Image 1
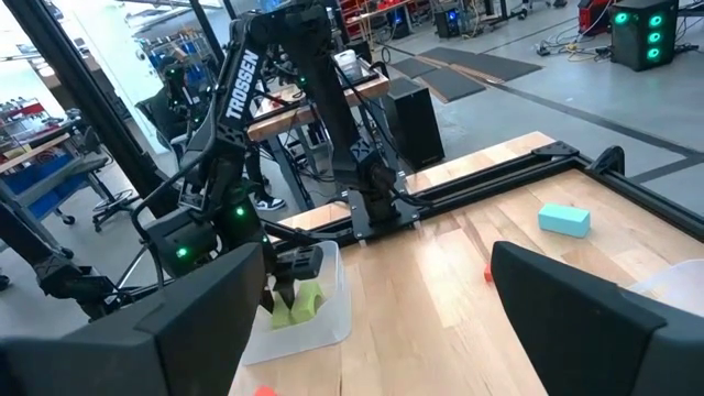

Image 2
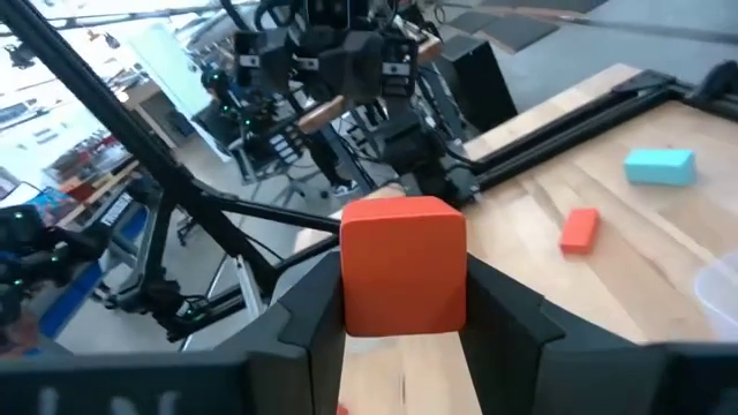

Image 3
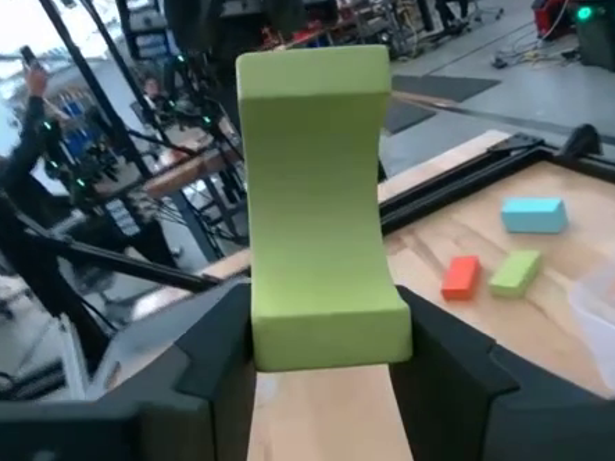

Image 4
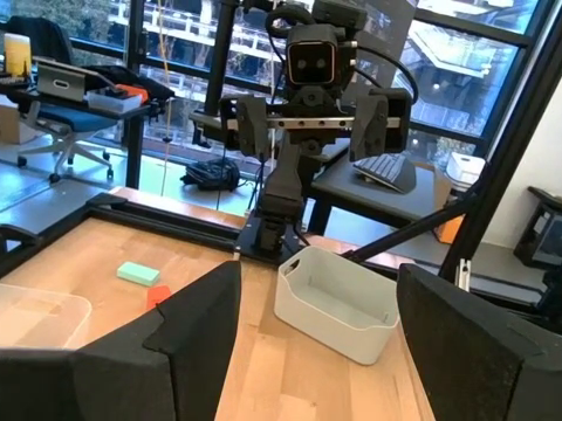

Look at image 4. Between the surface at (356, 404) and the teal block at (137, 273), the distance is 0.40 m.
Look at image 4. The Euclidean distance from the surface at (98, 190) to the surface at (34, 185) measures 0.42 m.
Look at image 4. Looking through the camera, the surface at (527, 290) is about 2.75 m away.
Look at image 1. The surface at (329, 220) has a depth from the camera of 0.76 m.
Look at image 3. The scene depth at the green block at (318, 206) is 0.10 m.
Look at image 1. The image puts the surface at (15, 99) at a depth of 3.96 m.
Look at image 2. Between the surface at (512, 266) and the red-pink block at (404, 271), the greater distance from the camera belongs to the surface at (512, 266).
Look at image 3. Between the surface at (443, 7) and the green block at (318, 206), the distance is 6.47 m.
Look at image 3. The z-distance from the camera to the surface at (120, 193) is 1.94 m.
